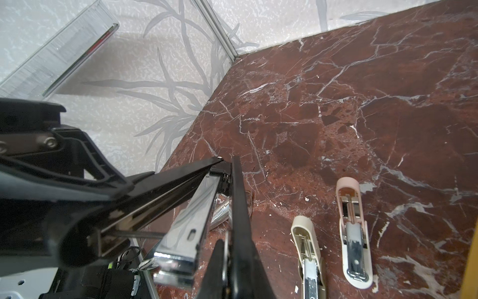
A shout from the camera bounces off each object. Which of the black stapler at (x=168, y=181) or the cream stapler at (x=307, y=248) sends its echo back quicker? the black stapler
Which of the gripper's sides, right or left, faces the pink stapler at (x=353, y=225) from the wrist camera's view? right
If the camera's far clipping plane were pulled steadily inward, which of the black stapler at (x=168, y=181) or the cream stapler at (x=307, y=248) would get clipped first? the cream stapler
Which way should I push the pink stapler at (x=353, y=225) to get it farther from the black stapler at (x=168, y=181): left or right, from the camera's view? right
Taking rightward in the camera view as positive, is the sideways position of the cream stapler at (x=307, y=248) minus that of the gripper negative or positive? positive
